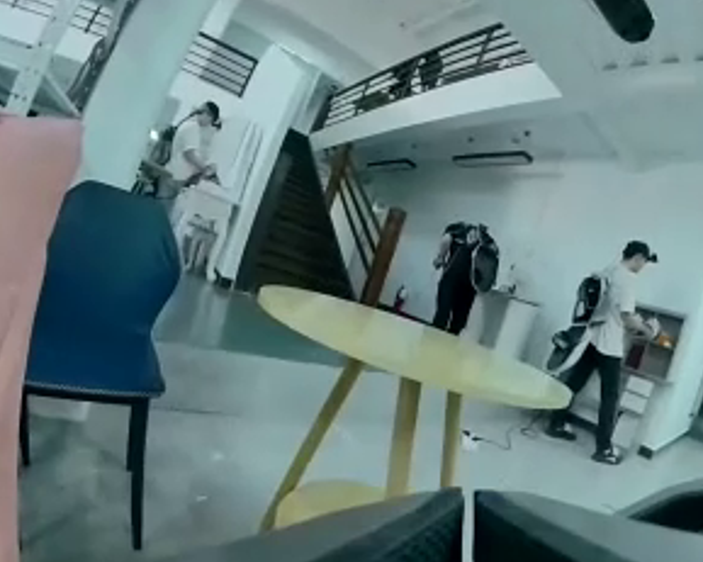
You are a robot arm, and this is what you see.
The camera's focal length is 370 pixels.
In this image, the depth of the surface at (x=412, y=242) is roughly 5.41 m.
In this image, the depth of the surface at (x=436, y=81) is roughly 4.46 m.
In this image, the depth of the surface at (x=660, y=315) is roughly 2.43 m.
In this image, the depth of the surface at (x=305, y=324) is roughly 0.48 m.
In this image, the depth of the surface at (x=689, y=302) is roughly 2.25 m.
